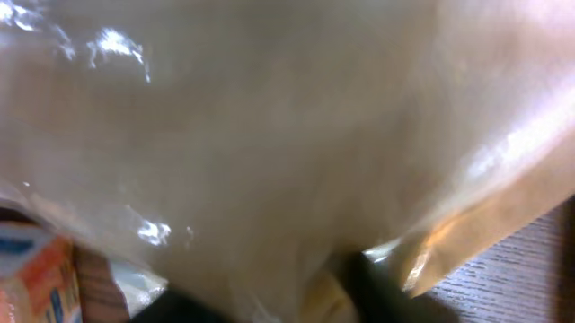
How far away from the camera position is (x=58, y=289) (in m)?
0.10

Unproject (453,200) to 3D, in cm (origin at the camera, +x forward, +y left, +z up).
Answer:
(9.3, -5.4, -1.3)

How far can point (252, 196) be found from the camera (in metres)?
0.09

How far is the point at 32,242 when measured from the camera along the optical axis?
0.301 ft

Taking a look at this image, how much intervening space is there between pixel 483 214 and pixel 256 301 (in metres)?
0.08

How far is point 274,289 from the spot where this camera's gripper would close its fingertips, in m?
0.009

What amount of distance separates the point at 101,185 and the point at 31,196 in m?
0.02

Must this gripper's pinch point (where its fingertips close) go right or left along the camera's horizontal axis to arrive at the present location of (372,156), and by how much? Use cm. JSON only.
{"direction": "right", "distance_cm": 2.8}

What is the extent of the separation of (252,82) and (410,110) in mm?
49

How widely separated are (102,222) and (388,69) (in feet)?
0.34

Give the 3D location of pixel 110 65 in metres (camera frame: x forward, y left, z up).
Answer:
(0.088, 0.053, 0.029)

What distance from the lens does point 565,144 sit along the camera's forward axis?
8.8 cm

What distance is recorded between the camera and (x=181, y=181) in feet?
0.30

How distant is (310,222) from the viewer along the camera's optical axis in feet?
0.31

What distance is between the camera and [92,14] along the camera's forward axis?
0.273ft

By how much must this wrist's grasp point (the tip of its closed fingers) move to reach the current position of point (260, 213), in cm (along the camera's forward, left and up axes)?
(0.0, 0.8, 1.8)

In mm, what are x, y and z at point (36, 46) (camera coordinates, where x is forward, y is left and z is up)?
(87, 74, 34)

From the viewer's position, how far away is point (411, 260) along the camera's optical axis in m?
0.10

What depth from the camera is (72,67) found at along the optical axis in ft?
0.29

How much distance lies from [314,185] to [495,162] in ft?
0.19

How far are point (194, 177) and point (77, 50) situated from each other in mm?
52
